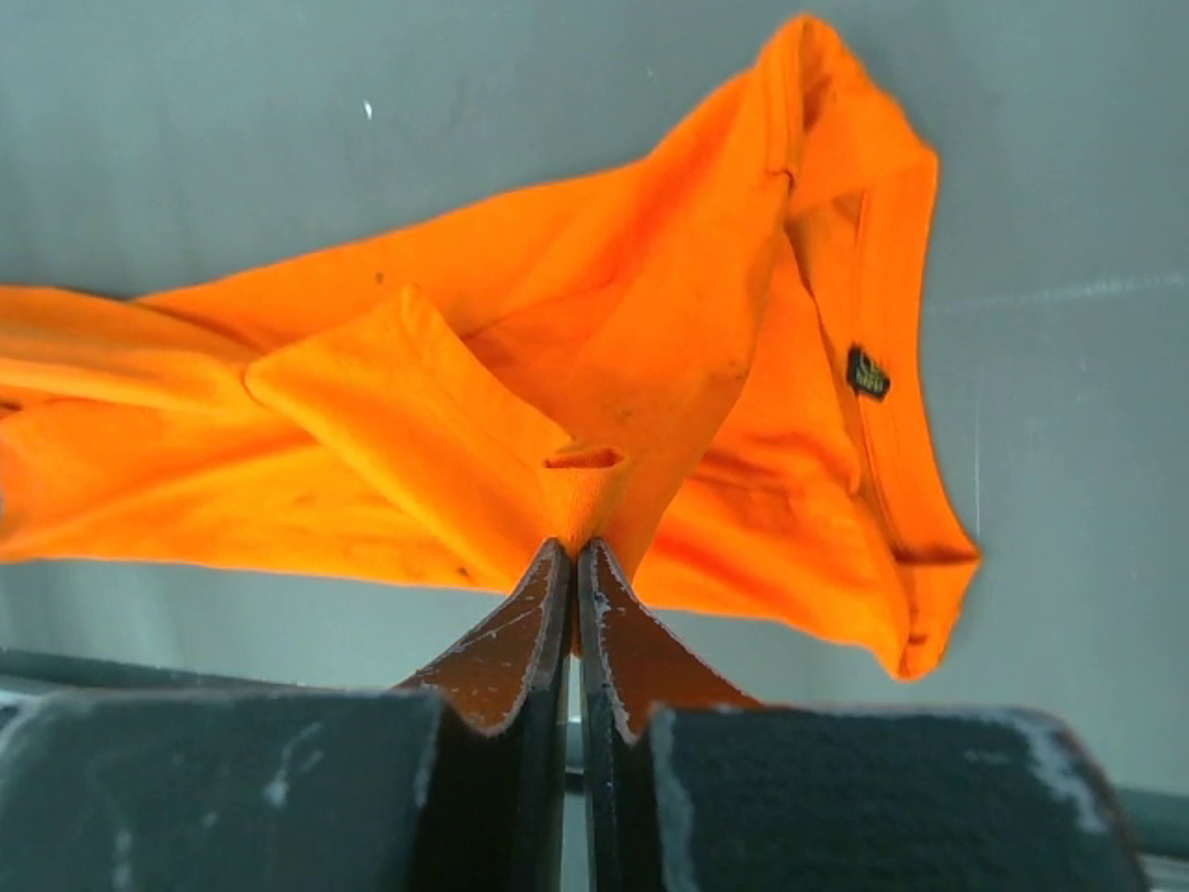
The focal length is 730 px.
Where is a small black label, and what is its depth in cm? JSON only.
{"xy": [868, 380], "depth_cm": 26.3}
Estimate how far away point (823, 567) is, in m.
0.27
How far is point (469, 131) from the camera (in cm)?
31.9
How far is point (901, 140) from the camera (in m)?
0.24
